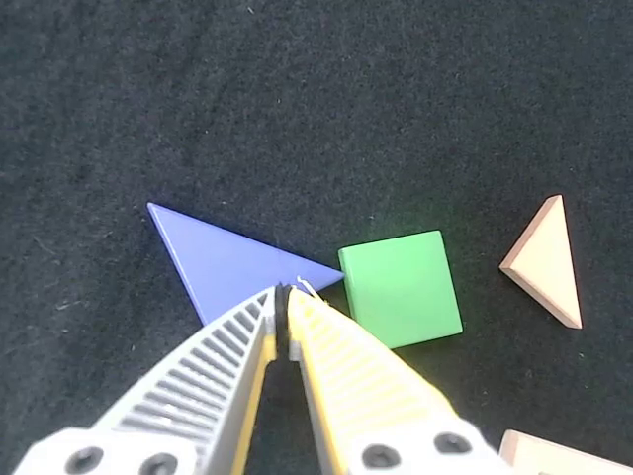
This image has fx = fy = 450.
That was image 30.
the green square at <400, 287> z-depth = 15 cm.
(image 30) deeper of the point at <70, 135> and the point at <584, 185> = The point at <584, 185>.
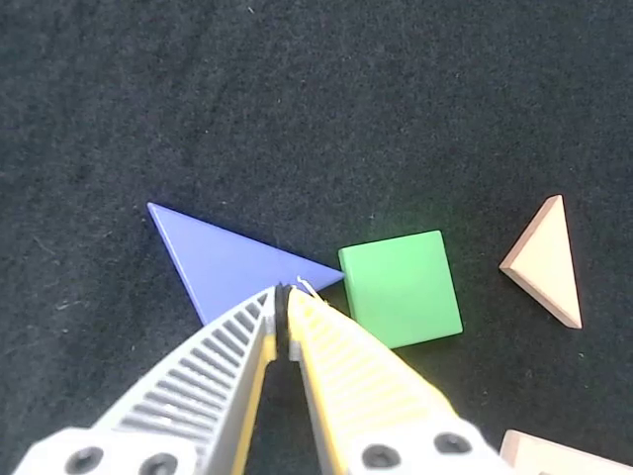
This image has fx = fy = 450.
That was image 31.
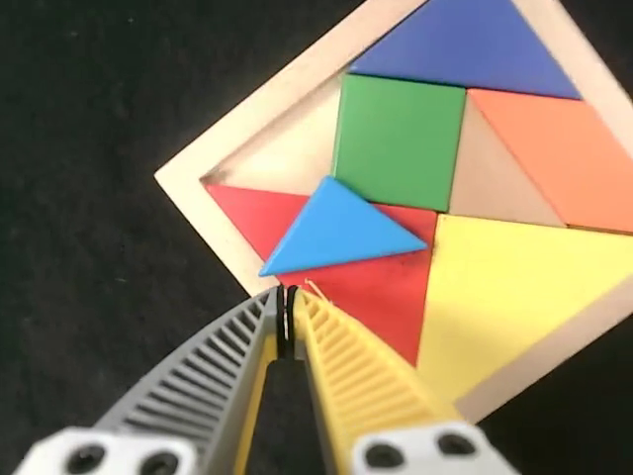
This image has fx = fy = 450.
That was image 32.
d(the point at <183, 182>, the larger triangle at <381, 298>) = 7 cm.
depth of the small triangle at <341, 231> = 13 cm.
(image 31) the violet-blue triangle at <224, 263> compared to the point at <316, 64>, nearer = The violet-blue triangle at <224, 263>.
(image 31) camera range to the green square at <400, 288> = 15 cm.
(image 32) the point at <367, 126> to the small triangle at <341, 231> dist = 3 cm.
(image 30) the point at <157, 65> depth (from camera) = 15 cm.
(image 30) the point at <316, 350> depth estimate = 10 cm.
